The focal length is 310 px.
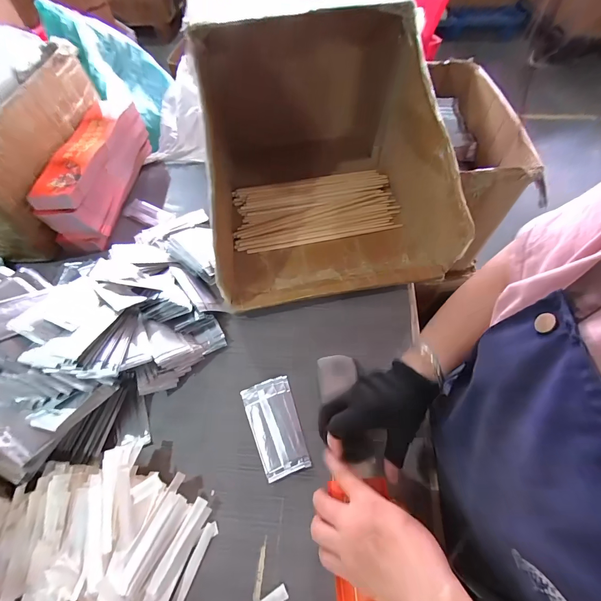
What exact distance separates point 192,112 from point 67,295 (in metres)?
0.552

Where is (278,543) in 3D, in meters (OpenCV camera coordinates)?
(-0.025, 0.281, 0.361)

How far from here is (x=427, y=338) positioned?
39.1 cm

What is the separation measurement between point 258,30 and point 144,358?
0.520 m

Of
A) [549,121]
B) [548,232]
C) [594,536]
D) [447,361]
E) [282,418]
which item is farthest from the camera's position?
[549,121]

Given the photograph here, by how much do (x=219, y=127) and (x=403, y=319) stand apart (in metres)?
0.587

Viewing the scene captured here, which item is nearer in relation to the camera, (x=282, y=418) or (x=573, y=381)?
(x=573, y=381)

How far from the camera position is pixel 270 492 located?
0.384 metres

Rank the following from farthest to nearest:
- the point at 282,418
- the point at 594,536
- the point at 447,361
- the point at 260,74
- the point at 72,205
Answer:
the point at 260,74, the point at 72,205, the point at 282,418, the point at 447,361, the point at 594,536

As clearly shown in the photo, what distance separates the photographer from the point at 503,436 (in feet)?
0.794

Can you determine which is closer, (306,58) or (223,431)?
(223,431)

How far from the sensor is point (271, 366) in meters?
0.475

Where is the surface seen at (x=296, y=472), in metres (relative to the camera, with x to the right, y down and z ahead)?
(-0.005, 0.217, 0.393)

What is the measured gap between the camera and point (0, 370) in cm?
38.1

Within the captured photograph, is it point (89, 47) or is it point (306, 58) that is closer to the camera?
point (306, 58)

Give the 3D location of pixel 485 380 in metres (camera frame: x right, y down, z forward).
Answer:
(0.163, 0.070, 0.275)

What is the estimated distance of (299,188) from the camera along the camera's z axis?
25.28 inches

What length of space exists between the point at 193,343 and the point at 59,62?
62.4 centimetres

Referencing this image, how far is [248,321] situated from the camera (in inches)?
20.51

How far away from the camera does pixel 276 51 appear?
0.534m

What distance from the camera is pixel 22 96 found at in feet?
1.694

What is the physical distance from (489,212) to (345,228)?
363 mm

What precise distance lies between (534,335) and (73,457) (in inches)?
20.26
